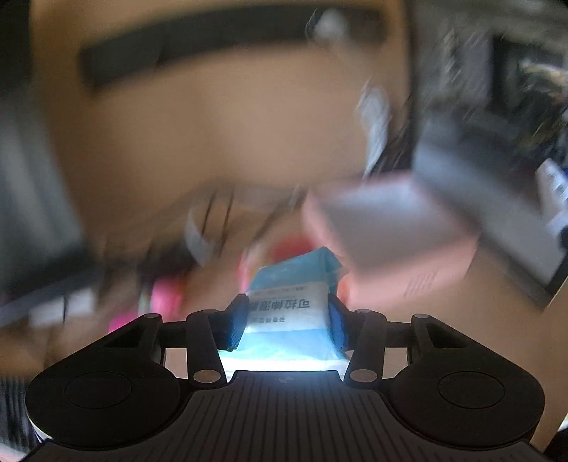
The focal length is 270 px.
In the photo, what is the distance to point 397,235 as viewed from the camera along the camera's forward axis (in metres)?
0.36

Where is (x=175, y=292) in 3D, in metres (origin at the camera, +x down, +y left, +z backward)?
(0.073, 0.151, -0.335)

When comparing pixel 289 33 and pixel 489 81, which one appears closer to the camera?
pixel 489 81

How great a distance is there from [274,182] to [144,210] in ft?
0.75

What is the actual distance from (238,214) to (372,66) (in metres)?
0.38

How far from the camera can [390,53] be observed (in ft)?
1.32

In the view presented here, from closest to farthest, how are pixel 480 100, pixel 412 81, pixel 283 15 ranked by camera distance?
pixel 480 100, pixel 283 15, pixel 412 81

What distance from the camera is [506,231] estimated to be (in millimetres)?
300

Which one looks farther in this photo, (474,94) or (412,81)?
(412,81)

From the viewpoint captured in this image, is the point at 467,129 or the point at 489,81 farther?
the point at 467,129

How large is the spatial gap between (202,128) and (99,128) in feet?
0.53

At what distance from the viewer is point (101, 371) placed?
0.05m

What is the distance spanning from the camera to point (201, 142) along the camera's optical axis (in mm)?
375

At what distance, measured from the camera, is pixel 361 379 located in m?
0.06

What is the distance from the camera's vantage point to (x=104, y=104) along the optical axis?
0.28 meters

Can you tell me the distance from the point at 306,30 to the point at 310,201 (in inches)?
10.97

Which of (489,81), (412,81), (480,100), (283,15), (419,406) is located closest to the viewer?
(419,406)

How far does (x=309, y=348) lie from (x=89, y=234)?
16.84 inches

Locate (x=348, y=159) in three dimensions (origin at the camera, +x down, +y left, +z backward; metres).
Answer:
(-0.155, -0.122, -0.499)

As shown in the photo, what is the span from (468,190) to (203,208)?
1.450 feet

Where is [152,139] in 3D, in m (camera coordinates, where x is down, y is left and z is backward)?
(-0.146, 0.199, -0.340)

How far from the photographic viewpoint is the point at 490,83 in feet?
0.78

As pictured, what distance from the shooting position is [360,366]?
0.213ft
